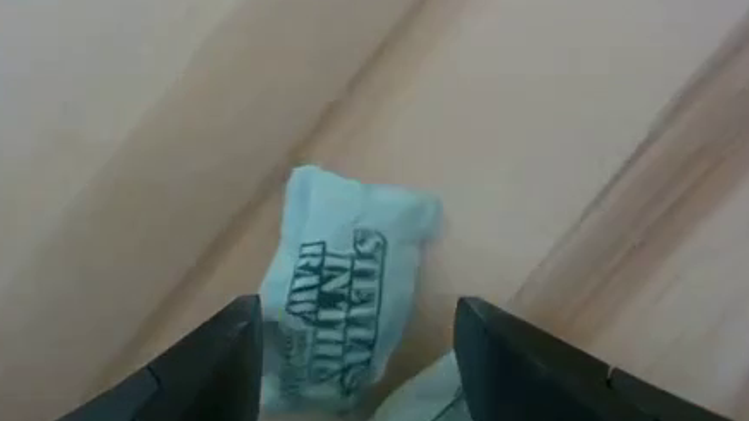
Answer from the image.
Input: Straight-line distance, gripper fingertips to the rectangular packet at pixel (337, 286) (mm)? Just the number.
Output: 8
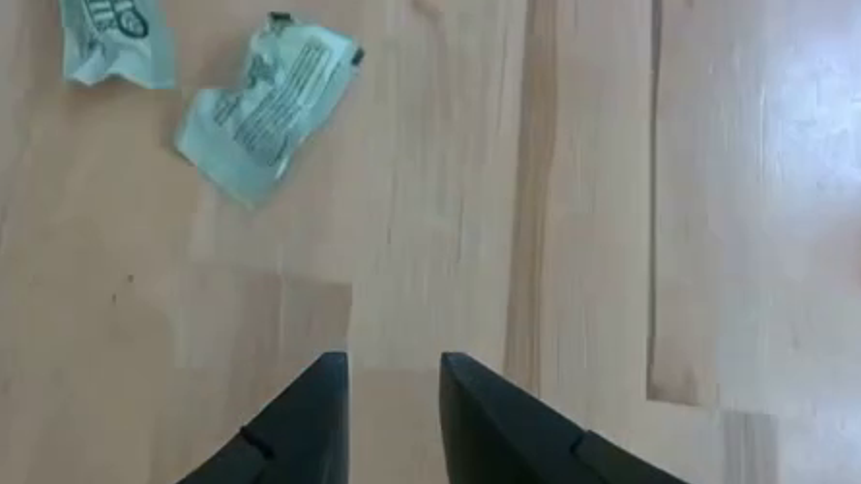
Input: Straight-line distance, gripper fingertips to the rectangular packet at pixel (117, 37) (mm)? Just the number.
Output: 113
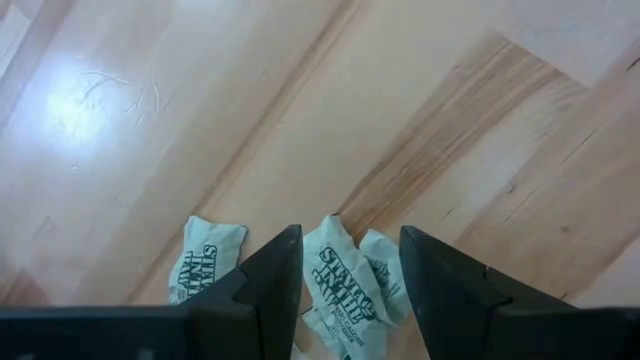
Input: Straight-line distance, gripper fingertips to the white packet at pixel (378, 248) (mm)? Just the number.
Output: 29
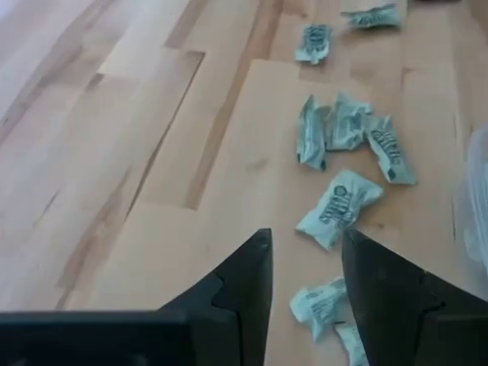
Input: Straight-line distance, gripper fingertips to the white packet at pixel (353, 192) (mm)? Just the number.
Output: 113
